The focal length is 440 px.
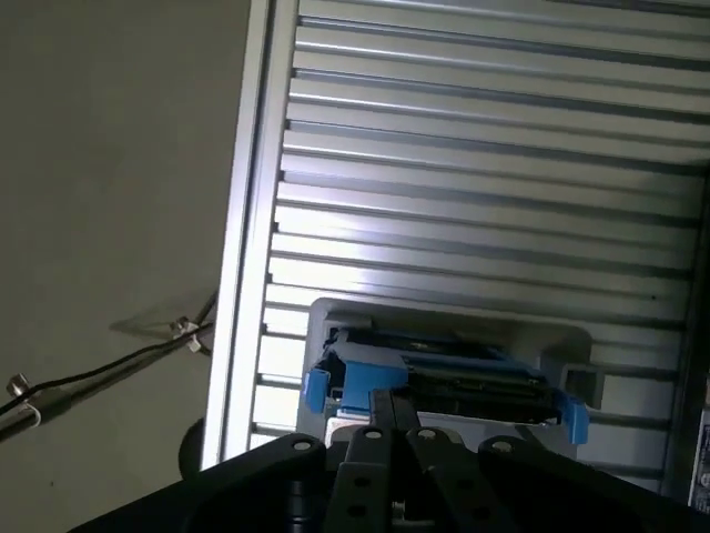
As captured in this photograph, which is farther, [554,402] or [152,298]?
[152,298]

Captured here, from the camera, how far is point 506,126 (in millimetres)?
341

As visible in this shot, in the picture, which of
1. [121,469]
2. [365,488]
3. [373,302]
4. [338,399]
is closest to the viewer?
[365,488]

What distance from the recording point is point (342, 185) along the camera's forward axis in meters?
0.340

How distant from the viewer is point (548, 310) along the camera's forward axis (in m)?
0.342

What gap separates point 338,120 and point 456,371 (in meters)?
0.219

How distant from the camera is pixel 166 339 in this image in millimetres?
1170

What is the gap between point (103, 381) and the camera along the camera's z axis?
3.836ft

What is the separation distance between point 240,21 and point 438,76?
1.040 metres

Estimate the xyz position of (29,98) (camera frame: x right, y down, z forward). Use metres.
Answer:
(-0.905, -0.485, 1.209)

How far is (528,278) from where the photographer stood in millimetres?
342

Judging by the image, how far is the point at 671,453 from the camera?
34.3 cm

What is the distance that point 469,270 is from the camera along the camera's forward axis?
340 mm

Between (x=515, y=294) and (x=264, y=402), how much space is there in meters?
0.215

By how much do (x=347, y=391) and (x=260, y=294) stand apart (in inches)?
6.65

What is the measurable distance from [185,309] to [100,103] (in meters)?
0.607

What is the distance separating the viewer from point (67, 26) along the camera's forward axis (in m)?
1.190

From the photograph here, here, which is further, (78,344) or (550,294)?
(78,344)

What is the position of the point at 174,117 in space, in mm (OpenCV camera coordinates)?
(-481, -416, 1167)

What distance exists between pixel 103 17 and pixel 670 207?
1.404 meters

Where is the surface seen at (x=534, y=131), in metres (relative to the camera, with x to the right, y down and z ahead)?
(0.140, -0.110, 0.341)

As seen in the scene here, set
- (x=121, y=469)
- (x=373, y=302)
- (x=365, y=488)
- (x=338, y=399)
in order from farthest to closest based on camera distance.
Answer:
(x=121, y=469) → (x=373, y=302) → (x=338, y=399) → (x=365, y=488)
